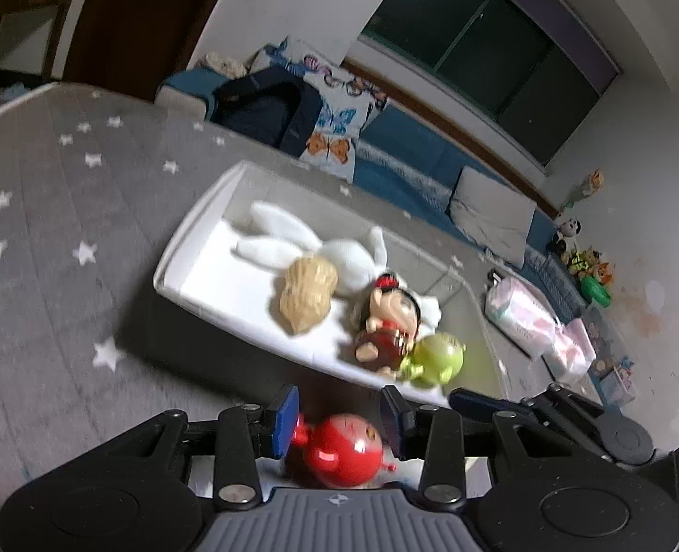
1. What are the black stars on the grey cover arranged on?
The stars on the grey cover are white, not black, and they are scattered across its quilted surface.
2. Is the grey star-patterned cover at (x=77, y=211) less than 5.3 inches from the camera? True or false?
False
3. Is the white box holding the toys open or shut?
The white box is open at the top.
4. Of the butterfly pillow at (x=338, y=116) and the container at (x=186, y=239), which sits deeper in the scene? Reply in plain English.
It would be the butterfly pillow.
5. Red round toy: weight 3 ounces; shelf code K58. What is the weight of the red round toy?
The red round toy weighs 3 ounces.
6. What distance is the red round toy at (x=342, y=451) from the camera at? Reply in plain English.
7.2 inches.
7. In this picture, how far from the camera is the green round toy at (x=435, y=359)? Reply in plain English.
Its depth is about 11.8 inches.
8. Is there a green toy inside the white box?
Yes, there is a green toy at one end of the white box.
